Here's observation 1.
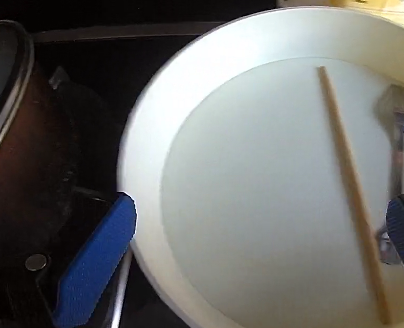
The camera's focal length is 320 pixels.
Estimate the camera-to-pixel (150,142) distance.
~0.246 m
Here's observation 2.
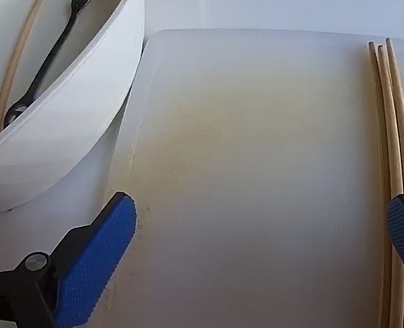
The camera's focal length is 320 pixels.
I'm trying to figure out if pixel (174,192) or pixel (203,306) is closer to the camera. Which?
pixel (203,306)
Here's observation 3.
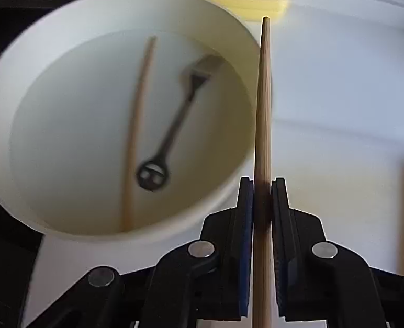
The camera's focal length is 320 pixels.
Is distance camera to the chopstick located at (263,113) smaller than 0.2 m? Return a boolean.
true
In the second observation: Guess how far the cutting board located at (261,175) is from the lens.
~0.176 m
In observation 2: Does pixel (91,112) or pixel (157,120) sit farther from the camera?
pixel (157,120)
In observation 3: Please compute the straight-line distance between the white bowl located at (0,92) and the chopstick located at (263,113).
~0.286 m
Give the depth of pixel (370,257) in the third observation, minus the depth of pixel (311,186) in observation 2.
0.079 m
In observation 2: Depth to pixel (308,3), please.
~0.243 m
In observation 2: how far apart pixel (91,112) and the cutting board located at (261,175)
~0.101 m
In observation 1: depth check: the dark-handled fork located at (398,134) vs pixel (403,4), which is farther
pixel (403,4)
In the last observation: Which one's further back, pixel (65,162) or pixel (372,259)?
pixel (65,162)
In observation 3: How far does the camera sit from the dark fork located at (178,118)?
~0.307 m
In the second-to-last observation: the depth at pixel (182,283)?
~0.158 m
